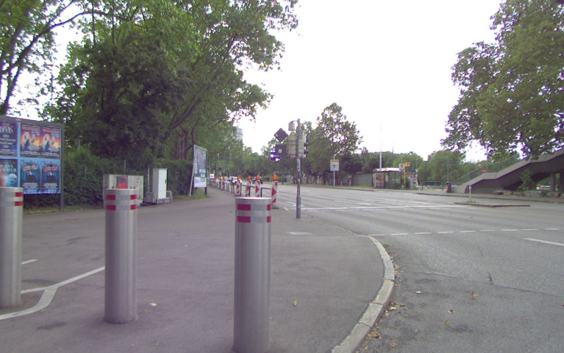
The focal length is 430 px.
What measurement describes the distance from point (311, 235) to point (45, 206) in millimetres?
12237

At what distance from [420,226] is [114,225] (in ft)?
29.8

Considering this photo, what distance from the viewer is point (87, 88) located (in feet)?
69.0

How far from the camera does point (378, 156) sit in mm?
65445

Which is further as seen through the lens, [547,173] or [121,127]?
[547,173]

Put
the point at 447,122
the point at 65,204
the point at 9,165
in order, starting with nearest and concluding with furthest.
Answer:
the point at 9,165, the point at 65,204, the point at 447,122

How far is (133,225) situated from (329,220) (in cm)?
699

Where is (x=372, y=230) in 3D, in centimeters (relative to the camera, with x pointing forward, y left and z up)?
(1231, -249, -147)

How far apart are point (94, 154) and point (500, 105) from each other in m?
31.2

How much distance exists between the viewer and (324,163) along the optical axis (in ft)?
260

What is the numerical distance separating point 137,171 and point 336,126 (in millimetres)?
57843

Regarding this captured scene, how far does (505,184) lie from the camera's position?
4316 cm

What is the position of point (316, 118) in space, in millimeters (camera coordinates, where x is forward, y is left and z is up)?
(79297, -6183, 10235)

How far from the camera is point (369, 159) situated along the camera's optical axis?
6629 centimetres

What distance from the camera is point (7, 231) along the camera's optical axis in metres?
9.74

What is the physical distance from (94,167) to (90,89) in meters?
4.22

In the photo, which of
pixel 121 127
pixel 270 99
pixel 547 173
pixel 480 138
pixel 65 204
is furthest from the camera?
pixel 480 138

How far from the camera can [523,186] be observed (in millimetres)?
39816

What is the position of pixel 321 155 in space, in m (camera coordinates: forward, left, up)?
(75.86, -6.81, 3.59)

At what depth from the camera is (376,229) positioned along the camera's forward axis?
12849mm

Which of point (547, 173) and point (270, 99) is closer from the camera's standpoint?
point (270, 99)

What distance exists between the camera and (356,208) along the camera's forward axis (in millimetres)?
20798

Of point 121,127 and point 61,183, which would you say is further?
point 121,127
